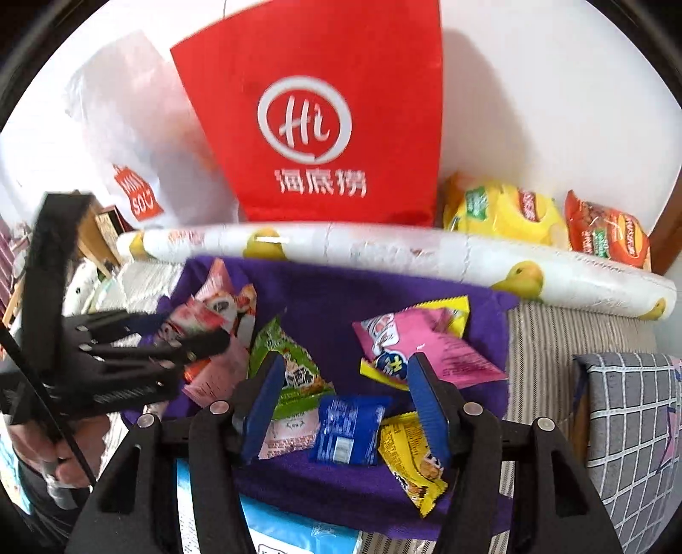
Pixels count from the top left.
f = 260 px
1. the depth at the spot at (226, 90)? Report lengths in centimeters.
16.0 cm
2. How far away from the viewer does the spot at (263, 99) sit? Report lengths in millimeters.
168 mm
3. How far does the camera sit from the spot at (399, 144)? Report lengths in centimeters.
18.4 cm
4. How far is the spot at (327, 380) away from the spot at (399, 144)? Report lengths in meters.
0.205 m
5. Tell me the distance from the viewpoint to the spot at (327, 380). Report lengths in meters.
0.215 m
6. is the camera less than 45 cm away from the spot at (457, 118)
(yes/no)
yes
